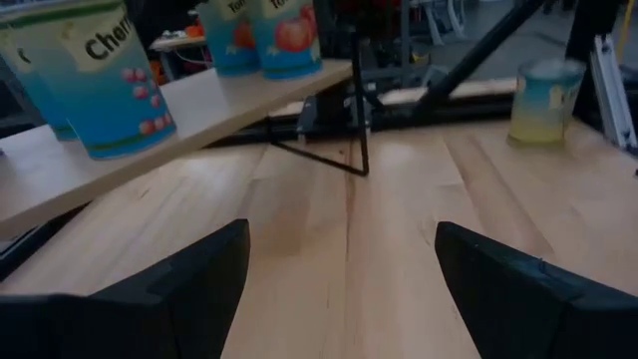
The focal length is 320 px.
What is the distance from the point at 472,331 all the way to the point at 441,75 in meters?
3.101

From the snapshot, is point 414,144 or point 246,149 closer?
point 414,144

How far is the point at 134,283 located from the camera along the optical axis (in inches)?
2.48

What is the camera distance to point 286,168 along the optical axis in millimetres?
478

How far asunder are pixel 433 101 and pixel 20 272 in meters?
0.586

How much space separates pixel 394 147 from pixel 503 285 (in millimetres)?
422

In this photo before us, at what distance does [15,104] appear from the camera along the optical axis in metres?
2.776

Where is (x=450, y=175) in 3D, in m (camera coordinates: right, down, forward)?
(0.161, -0.010, 0.403)

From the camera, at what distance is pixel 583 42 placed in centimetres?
43.4

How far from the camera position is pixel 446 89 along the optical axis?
1.606 ft

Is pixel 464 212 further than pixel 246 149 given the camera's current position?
No

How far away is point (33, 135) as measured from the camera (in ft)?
1.017

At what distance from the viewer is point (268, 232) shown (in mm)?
364

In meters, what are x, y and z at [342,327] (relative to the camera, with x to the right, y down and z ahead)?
(0.017, 0.114, 0.253)

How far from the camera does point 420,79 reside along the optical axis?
113.14 inches

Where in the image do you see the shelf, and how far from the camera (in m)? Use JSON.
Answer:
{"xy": [199, 100], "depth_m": 0.319}

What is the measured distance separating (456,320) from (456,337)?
0.014 m

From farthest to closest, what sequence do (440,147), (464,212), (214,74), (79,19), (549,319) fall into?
(440,147) > (214,74) > (464,212) > (79,19) > (549,319)
